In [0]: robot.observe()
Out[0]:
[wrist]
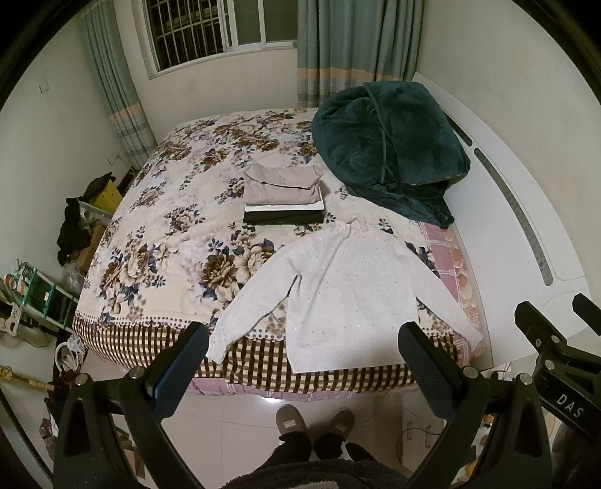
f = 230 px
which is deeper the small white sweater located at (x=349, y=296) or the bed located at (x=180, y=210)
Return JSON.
{"answer": "bed"}
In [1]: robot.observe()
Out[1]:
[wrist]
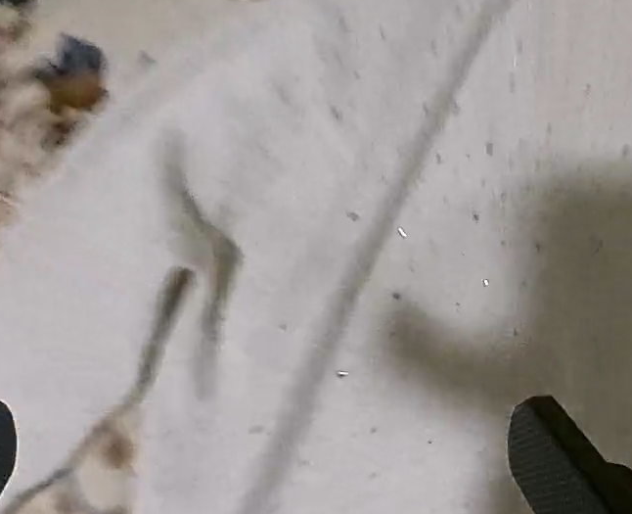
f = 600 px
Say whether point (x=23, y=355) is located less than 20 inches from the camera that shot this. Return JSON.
{"answer": true}
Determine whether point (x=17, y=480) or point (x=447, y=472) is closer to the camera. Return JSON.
{"answer": "point (x=447, y=472)"}
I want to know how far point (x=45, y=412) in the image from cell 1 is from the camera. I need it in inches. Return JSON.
{"answer_in": 12.3}
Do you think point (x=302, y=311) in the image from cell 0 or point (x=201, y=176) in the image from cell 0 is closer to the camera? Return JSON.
{"answer": "point (x=302, y=311) in the image from cell 0"}
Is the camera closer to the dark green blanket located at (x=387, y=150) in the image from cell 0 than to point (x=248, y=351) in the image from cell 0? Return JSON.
{"answer": false}
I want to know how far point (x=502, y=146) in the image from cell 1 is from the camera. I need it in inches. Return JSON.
{"answer_in": 11.7}
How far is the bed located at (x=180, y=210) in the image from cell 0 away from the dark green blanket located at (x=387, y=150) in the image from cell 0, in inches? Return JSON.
{"answer_in": 39.2}
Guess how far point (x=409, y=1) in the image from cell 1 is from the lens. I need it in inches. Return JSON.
{"answer_in": 13.0}
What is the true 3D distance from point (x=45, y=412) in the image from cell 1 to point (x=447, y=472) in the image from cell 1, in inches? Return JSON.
{"answer_in": 8.7}
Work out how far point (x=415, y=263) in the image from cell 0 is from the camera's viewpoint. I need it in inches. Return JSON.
{"answer_in": 30.9}
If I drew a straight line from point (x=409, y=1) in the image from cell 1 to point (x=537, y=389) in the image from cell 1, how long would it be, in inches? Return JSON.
{"answer_in": 8.9}
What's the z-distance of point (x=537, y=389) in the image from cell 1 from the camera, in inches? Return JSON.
{"answer_in": 10.6}
